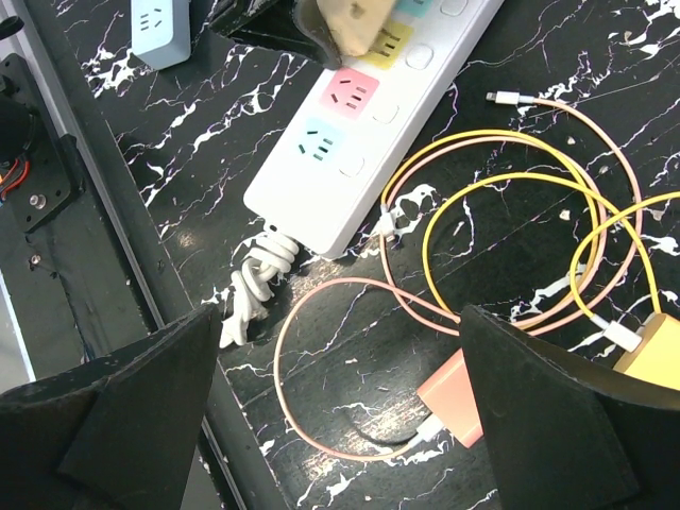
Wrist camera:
> Would moving the white power strip located at (364, 112) a bit to the right, as the camera sees it, bring it sideways closer to the small yellow connector located at (652, 363)?
Yes.
> If a scanner read this picture from top to bottom, which of the white power strip located at (364, 112) or the small yellow connector located at (652, 363) would get scanned first?
The white power strip.
> In the camera view, does sliding the small yellow connector located at (652, 363) toward the white power strip located at (364, 112) mean moving it right or left?
Left.
> Reading the picture as a north-up map, is the white power strip located at (364, 112) further north than the small yellow connector located at (652, 363)?
Yes.
